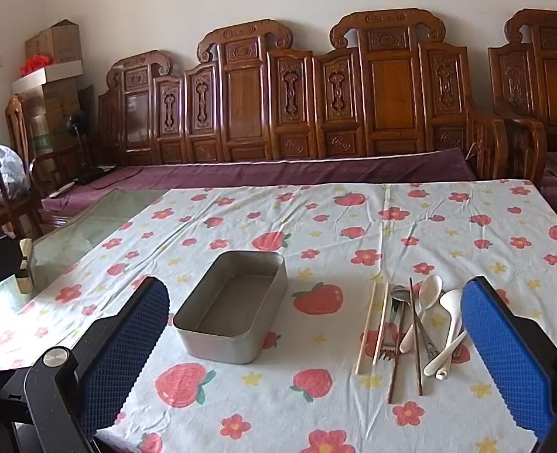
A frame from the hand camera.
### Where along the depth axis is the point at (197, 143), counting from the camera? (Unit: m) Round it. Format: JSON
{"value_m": 1.8}

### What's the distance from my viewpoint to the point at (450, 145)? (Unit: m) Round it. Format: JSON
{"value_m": 1.4}

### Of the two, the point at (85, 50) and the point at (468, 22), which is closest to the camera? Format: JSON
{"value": "point at (468, 22)"}

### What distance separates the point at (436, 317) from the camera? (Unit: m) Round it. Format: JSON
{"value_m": 0.5}

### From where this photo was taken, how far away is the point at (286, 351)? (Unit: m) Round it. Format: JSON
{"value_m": 0.5}

